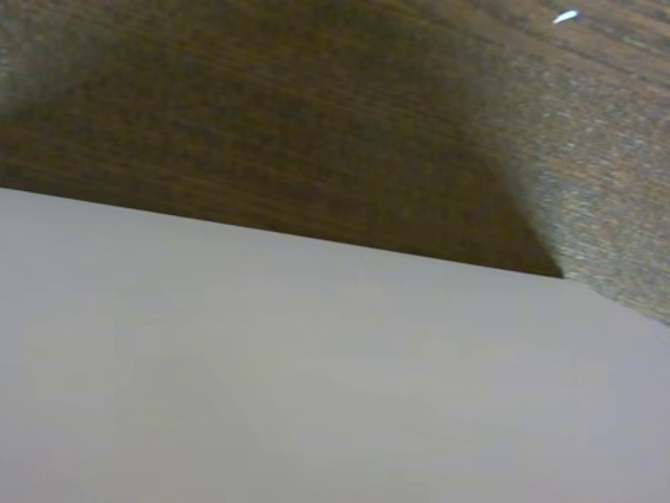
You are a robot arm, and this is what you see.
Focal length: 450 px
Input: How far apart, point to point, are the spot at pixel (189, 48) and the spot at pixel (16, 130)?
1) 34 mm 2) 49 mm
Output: 2)
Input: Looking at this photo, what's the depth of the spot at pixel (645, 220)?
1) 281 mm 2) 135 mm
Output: 2)
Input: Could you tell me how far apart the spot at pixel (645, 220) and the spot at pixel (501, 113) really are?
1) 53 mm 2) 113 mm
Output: 1)
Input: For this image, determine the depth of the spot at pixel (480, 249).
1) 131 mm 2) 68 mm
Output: 1)
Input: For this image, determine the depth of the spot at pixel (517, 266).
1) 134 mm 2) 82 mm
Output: 1)
